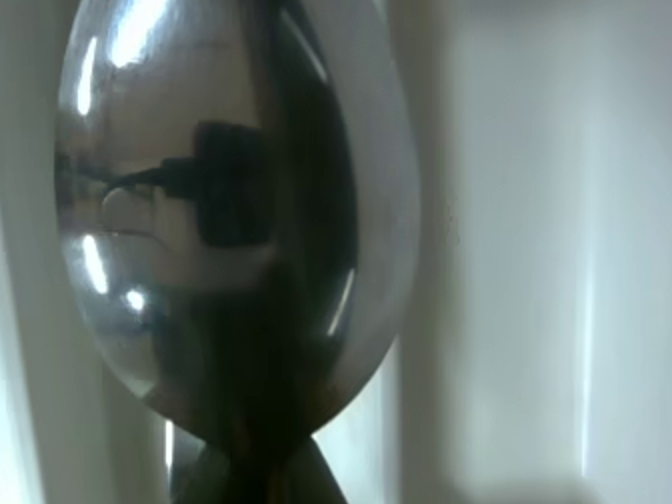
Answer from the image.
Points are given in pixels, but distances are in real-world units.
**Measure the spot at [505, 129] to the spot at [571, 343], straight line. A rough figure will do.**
85 mm

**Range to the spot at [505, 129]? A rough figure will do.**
229 mm

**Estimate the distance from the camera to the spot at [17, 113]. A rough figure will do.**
169 mm

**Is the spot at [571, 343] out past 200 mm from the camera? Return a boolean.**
true

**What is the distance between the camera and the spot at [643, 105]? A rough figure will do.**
221 mm

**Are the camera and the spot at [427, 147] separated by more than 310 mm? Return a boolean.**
false

